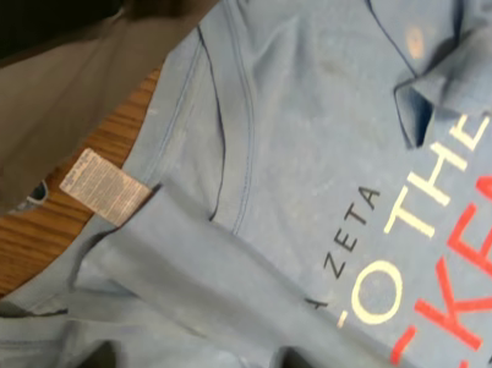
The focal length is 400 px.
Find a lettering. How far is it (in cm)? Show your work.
Location: (380, 267)
Edges: (376, 262), (376, 324)
Apparent span = 324 - 262 = 62 px
True span: about 3.9 cm
Distance = focal length * true span / apparent span = 400 * 3.9 / 62 = 25.2 cm
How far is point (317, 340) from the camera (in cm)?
23.4
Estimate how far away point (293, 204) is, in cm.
23.4
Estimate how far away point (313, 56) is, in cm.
23.3
